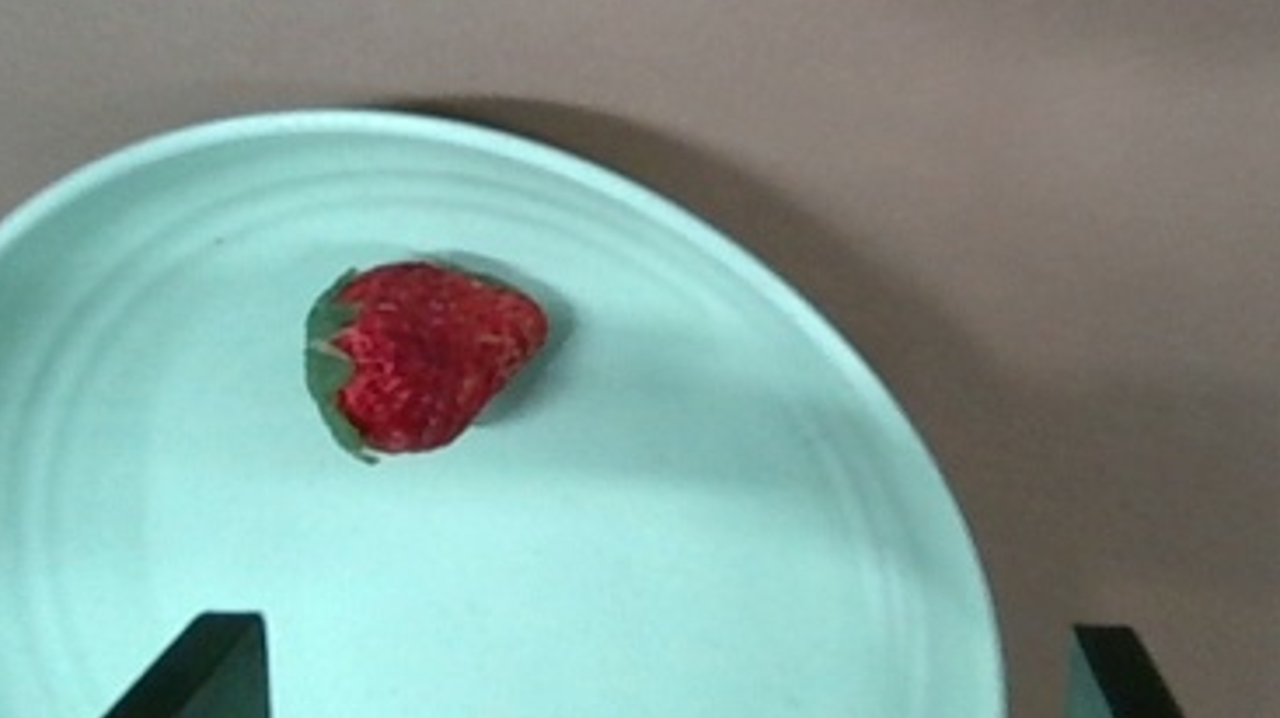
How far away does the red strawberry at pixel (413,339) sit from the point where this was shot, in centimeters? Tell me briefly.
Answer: The red strawberry at pixel (413,339) lies at roughly 20.7cm from the camera.
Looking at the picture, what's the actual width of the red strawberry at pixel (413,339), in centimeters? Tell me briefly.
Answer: To grasp the red strawberry at pixel (413,339), the gripper must open about 3.3cm.
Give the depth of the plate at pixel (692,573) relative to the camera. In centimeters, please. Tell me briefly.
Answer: From where the picture was taken, the plate at pixel (692,573) is about 23.7cm away.
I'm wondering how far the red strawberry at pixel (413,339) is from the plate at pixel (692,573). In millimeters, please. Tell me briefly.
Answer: The plate at pixel (692,573) and the red strawberry at pixel (413,339) are 68mm apart.
